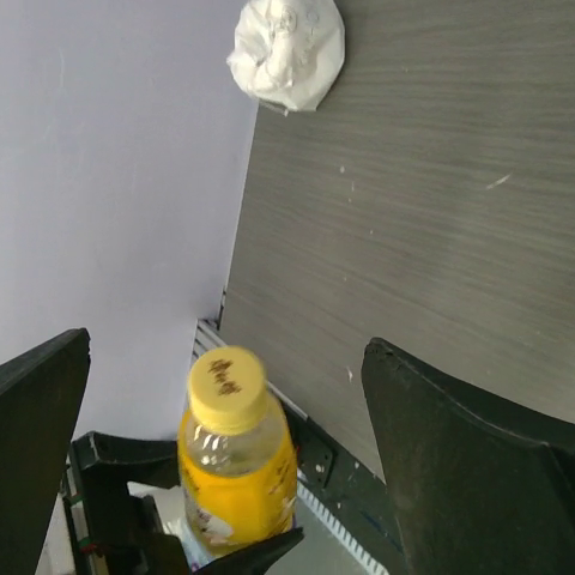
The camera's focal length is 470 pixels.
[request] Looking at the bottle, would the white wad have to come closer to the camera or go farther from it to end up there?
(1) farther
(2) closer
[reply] 2
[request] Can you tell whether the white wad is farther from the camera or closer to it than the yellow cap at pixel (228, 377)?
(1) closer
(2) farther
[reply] 2
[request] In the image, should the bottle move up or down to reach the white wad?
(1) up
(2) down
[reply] 1
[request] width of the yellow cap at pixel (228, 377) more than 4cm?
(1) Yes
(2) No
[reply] 2
